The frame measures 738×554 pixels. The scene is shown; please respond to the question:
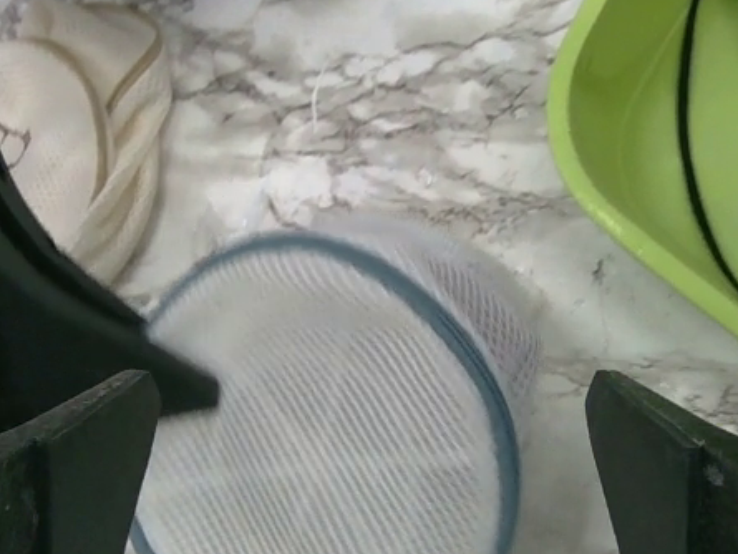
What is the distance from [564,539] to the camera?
1.035 feet

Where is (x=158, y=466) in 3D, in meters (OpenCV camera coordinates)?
(-0.082, 0.074, 0.283)

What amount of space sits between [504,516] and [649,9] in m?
0.210

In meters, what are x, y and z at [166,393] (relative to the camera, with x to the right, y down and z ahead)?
(-0.075, 0.043, 0.268)

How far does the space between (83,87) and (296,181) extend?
5.59 inches

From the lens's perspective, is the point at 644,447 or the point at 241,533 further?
the point at 241,533

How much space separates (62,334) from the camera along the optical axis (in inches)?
9.59

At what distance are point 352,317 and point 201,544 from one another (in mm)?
111

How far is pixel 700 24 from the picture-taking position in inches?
12.38

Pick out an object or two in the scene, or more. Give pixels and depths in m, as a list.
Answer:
- beige pouch (65,123): 0.431 m

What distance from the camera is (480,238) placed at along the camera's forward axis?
0.351 meters

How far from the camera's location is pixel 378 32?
391 millimetres

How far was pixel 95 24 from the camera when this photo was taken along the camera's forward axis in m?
0.449

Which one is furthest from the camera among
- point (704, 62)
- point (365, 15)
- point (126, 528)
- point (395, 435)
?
point (365, 15)

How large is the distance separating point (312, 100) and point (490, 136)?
0.105 m

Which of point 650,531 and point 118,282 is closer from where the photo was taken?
point 650,531

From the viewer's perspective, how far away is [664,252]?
0.790 ft

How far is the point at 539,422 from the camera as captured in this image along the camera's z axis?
0.327 metres
